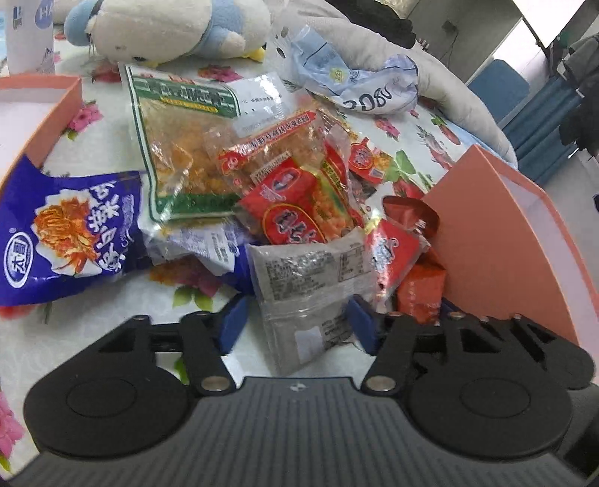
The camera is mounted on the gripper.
> Point to a salmon box, then give the depth in centimeters.
(498, 240), 18.4 centimeters
> Is there a purple snack bag in this image?
yes
> Find the distance between point (274, 108) and the camera.
25.3 centimeters
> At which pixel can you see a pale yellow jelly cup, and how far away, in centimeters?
I can't find the pale yellow jelly cup in this picture.
